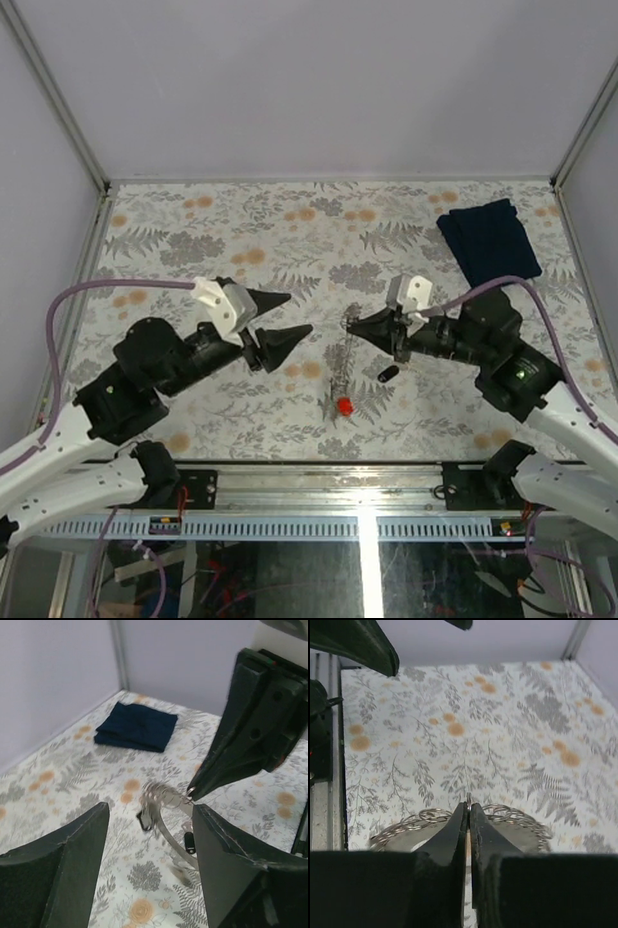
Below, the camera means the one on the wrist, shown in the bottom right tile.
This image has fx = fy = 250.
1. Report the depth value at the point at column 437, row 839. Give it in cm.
9.1 cm.
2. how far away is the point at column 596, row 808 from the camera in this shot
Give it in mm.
489 mm.
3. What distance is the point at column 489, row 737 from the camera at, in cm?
56.4 cm.
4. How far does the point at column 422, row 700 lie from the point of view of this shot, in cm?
60.6 cm.
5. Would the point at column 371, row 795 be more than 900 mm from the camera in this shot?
Nope.
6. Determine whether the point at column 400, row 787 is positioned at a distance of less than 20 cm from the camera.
Nope.
